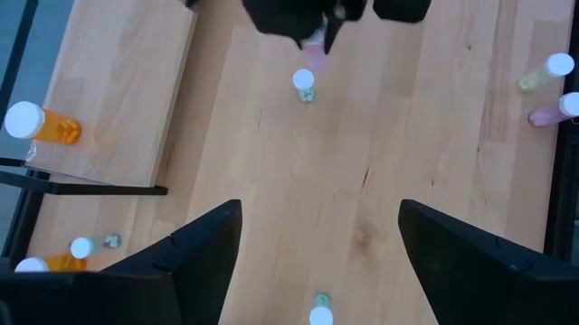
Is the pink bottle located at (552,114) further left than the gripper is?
no
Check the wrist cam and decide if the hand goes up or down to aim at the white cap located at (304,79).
up
